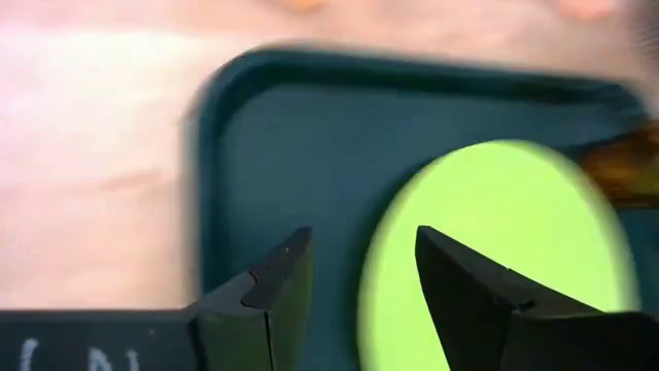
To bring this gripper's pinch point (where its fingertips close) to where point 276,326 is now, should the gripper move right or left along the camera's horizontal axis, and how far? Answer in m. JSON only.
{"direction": "left", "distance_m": 0.021}

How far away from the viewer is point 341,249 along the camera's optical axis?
0.813 ft

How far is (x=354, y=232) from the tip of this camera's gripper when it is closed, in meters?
0.14

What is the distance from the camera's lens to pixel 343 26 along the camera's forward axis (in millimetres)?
264

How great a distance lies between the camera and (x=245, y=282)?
2.70 inches

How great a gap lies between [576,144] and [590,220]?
87 mm

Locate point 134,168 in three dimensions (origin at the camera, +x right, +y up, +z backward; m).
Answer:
(-0.125, 0.013, -0.209)

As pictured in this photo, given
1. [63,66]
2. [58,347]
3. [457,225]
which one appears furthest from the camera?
[457,225]

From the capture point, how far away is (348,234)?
25.1 centimetres

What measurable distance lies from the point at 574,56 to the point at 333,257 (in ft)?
1.10

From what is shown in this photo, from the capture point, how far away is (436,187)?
0.843 feet

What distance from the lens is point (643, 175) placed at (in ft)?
0.90

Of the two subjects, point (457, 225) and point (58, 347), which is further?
point (457, 225)

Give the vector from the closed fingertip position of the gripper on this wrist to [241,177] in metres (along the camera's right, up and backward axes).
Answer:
(-0.072, 0.026, -0.118)

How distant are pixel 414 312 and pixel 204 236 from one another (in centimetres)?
15.6

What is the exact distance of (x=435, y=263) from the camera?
89mm

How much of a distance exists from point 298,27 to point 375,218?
15.7 centimetres

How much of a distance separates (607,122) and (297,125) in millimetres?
338

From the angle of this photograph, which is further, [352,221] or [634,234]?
[634,234]

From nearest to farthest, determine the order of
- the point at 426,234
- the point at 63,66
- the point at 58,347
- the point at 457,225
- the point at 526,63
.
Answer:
the point at 58,347 → the point at 426,234 → the point at 63,66 → the point at 457,225 → the point at 526,63

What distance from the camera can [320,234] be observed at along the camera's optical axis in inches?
9.58

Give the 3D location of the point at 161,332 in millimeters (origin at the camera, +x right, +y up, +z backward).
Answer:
(-18, -15, -35)

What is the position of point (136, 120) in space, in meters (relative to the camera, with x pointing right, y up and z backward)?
(-0.125, 0.044, -0.211)

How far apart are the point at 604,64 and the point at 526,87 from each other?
13.9cm

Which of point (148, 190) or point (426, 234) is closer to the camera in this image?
point (426, 234)

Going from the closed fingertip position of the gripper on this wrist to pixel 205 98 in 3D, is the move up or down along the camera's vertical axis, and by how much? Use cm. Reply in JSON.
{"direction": "up", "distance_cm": 7.6}

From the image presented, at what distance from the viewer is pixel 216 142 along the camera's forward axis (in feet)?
0.72
